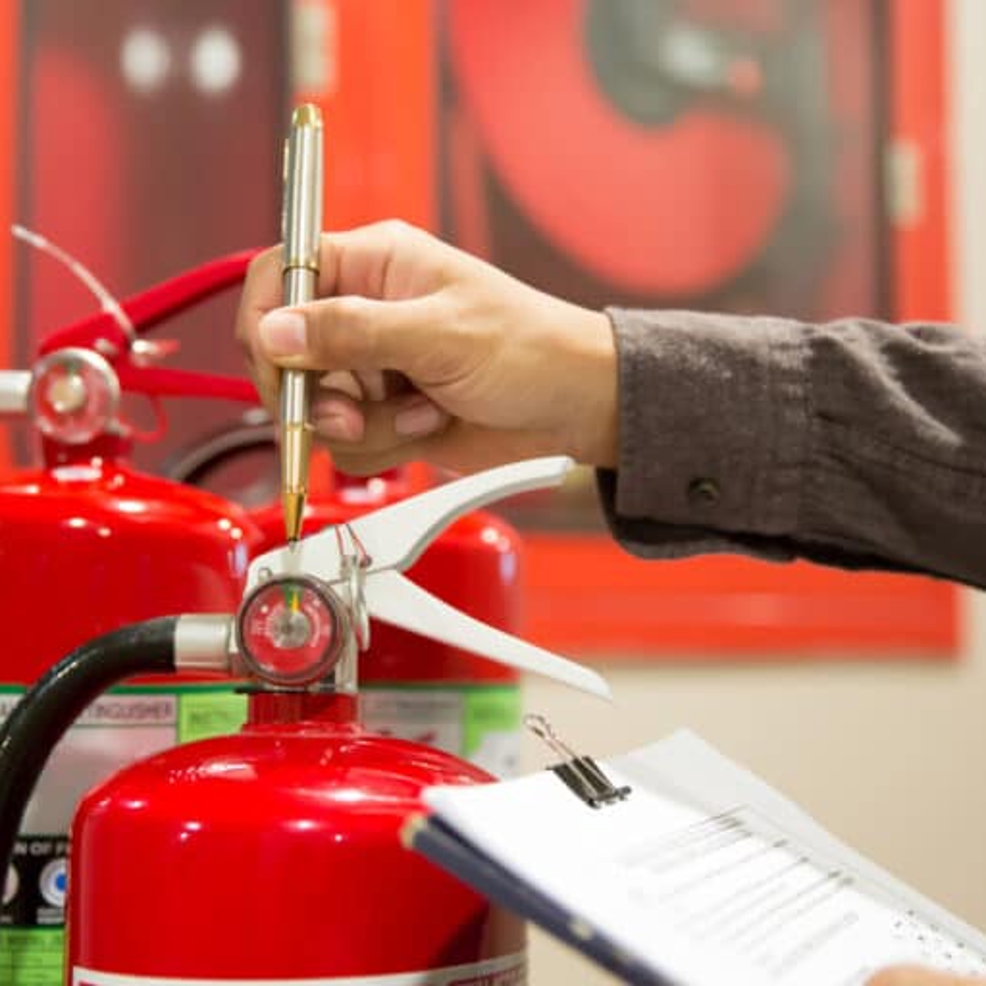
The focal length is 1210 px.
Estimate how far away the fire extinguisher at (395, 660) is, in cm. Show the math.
Endpoints: (235, 429), (514, 774)
True size ≈ 22.7 cm
Apparent size = √((514 − 235)² + (774 − 429)²) = 444 px
Depth = focal length × true size / apparent size = 1210 × 22.7 / 444 = 61.9 cm
